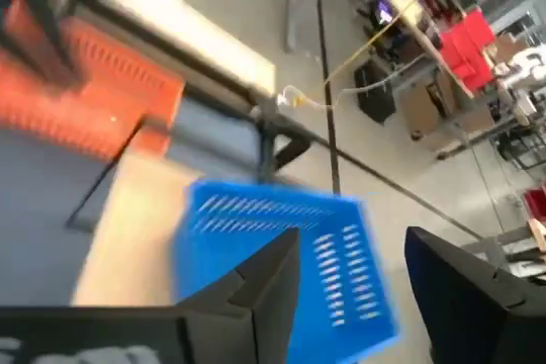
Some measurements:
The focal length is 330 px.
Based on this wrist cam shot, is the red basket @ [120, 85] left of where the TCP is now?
Yes.

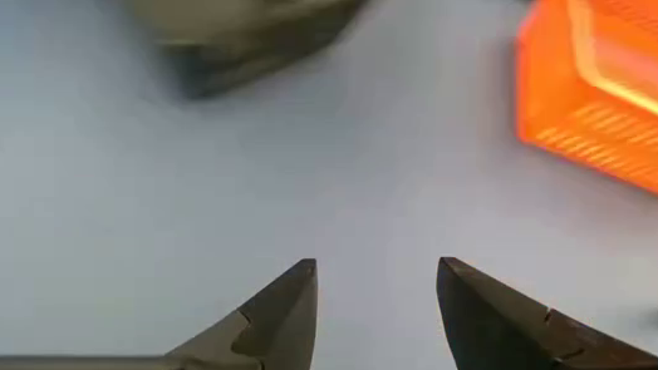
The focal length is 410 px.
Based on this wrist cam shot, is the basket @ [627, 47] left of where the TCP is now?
No.

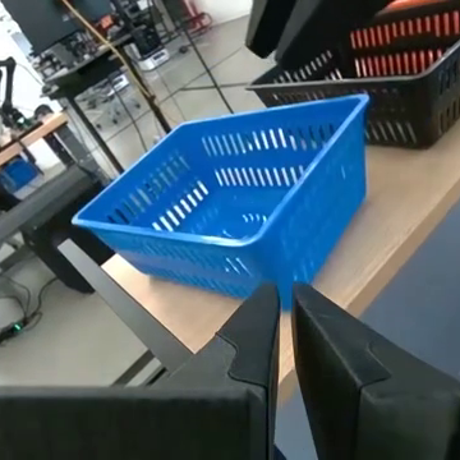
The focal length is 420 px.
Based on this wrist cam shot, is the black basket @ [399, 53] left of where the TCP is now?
No.

